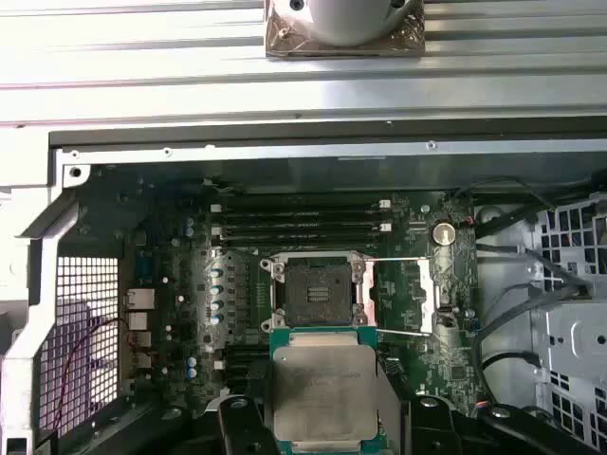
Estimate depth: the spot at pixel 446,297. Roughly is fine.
33 cm
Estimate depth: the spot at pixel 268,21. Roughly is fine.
37 cm
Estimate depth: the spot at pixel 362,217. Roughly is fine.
34 cm
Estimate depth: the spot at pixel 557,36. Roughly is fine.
37 cm
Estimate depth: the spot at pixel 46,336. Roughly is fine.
20 cm
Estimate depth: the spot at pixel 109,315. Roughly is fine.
29 cm
